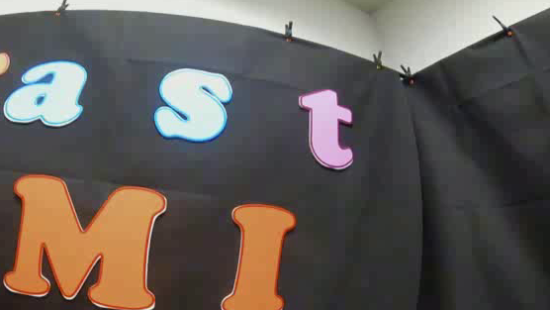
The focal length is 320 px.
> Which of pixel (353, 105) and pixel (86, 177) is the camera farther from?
Pixel (353, 105).
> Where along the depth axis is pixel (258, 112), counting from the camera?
About 0.848 m.
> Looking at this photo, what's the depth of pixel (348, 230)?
About 0.802 m.
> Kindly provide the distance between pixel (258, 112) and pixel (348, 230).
About 0.415 m.
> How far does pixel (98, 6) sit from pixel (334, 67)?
About 0.890 m.
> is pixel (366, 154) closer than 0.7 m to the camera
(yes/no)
No.
